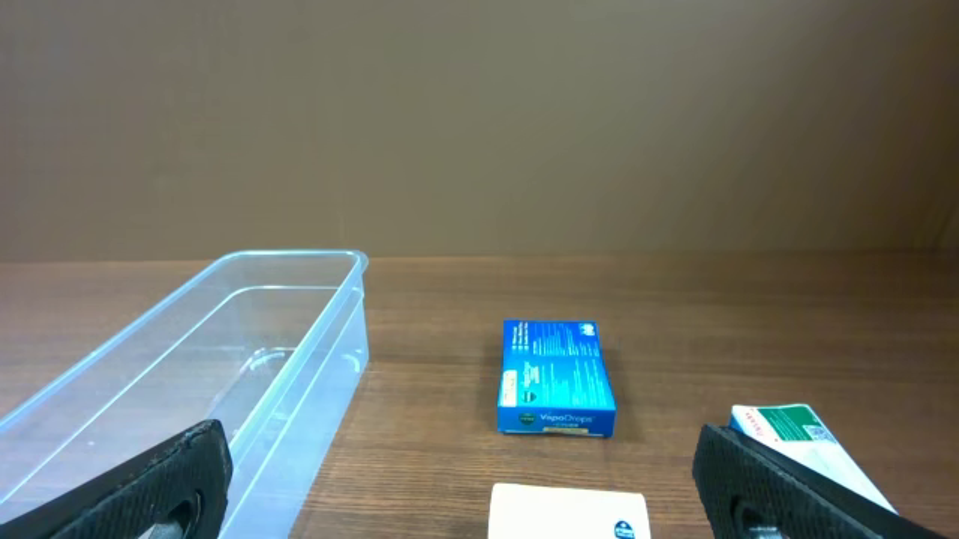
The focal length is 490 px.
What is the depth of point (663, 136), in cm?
56.0
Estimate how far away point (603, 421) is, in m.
0.335
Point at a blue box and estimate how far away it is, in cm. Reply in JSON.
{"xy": [558, 399], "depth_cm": 34.2}
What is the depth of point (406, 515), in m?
0.292
